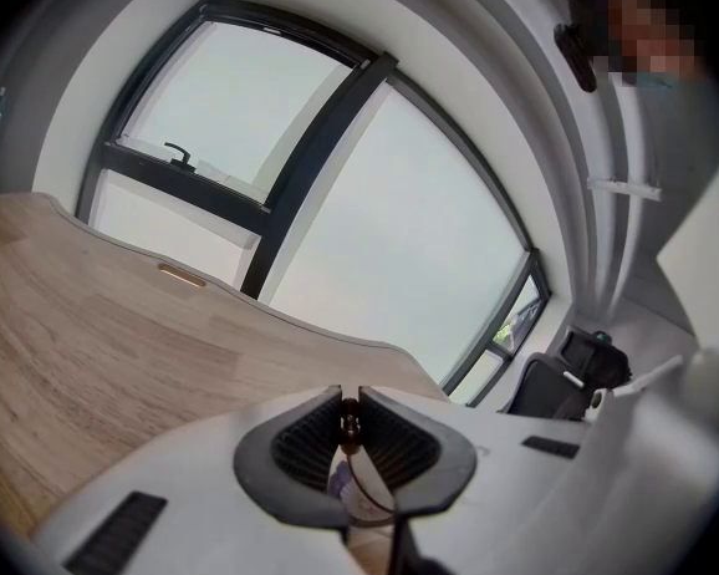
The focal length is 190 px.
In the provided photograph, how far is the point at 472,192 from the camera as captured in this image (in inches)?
37.14

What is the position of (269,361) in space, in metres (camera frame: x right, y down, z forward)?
(-0.134, 0.111, 0.250)

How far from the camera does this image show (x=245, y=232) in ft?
2.060

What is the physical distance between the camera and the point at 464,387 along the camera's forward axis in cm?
163.3

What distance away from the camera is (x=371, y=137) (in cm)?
69.3

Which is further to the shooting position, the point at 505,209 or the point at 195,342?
the point at 505,209

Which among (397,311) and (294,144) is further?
(397,311)

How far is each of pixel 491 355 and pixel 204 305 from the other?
217.5cm

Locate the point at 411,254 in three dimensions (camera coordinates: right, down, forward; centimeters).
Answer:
(26.4, -16.9, 94.0)

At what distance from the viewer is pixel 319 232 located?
0.760m

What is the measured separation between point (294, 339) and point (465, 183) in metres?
1.147

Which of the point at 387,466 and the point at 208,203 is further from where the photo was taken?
the point at 208,203

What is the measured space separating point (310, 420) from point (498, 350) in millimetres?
2125

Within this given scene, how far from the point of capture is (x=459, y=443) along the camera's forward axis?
43mm

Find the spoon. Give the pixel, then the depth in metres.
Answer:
(351, 418), 0.091 metres

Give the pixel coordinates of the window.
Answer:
[375,199]

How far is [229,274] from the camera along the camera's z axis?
2.197 ft

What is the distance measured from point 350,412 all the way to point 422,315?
109.0 cm

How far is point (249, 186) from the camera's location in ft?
2.000
